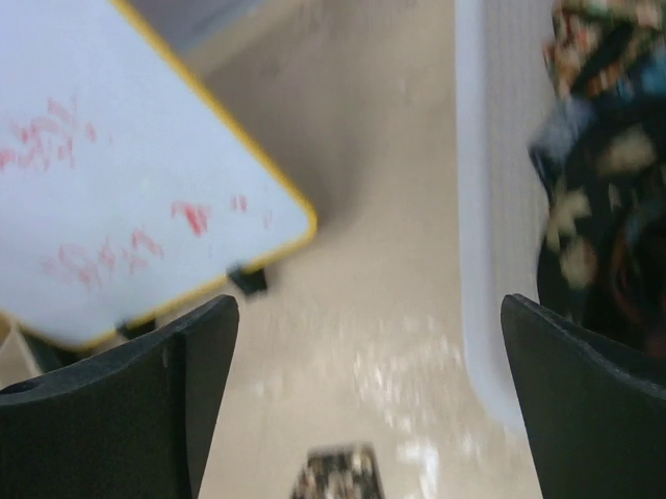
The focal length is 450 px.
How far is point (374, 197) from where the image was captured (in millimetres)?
354

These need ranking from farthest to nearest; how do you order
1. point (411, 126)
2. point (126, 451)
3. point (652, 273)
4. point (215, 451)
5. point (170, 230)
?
point (215, 451), point (170, 230), point (411, 126), point (652, 273), point (126, 451)

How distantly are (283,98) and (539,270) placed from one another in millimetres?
275

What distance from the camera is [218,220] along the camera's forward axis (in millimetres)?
359

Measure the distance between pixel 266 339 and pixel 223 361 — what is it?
0.267 meters

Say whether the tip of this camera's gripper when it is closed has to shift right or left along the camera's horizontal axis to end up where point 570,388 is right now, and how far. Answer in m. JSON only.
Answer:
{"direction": "right", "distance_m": 0.040}

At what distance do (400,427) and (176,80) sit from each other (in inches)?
10.98

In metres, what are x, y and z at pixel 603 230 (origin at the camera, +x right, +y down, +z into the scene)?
(0.131, -0.009, 0.207)

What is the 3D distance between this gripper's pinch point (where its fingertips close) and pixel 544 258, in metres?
0.131

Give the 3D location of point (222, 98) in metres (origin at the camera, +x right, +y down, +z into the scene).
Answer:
(-0.106, -0.146, 0.449)

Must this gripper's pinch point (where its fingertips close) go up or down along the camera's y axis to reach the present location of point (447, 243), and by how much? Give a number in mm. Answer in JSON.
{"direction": "up", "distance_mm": 22}

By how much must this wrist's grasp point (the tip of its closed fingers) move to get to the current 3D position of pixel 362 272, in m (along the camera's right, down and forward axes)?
(0.012, 0.001, 0.206)

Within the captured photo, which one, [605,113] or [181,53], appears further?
[181,53]

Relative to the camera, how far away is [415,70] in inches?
13.49

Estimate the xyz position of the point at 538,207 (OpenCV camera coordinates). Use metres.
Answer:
(0.116, -0.024, 0.245)

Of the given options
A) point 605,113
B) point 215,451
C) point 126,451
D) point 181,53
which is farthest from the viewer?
point 181,53

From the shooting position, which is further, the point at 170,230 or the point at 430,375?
the point at 170,230

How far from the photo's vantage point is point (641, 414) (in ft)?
0.223

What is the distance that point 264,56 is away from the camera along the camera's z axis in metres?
0.424

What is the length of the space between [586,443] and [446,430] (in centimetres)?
24.3

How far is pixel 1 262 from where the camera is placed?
0.413 m

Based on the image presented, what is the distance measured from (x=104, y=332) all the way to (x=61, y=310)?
1.71 inches

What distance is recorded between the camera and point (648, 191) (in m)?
0.199

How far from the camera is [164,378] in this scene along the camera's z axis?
10.0 cm

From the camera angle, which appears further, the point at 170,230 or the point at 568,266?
the point at 170,230

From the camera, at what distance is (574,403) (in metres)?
0.092

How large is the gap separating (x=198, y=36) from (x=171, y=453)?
1.529 ft
